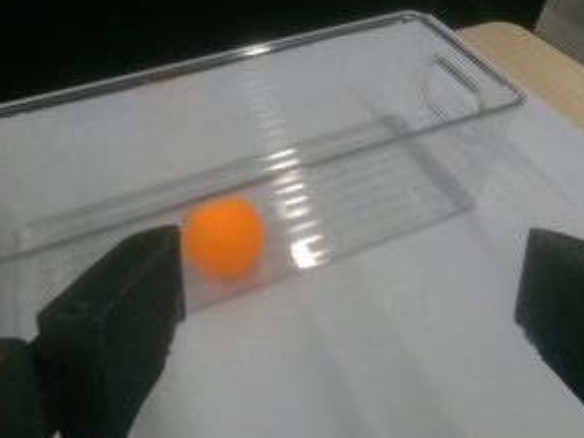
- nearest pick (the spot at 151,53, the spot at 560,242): spot at 560,242
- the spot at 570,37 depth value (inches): 67.9
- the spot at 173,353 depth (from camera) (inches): 8.0
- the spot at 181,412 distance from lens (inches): 7.4
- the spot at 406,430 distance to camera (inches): 7.0
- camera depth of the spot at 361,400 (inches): 7.4
